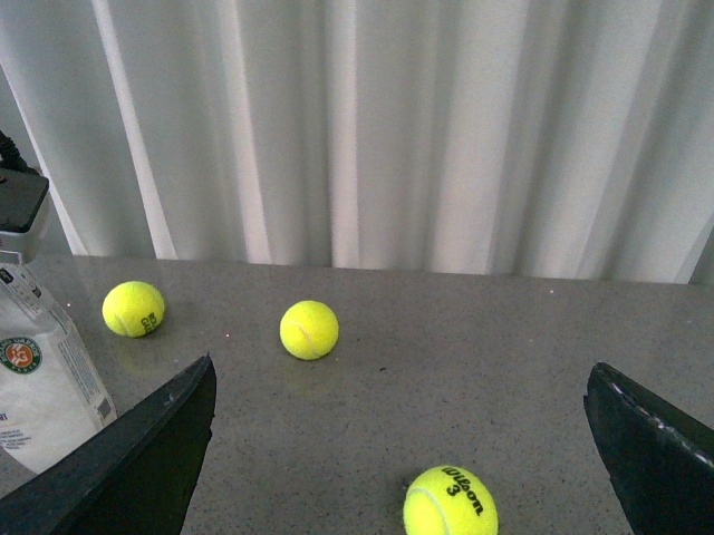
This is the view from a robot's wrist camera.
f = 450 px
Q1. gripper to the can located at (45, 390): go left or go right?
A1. Left.

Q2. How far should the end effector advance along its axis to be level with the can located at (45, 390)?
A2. ~138mm.

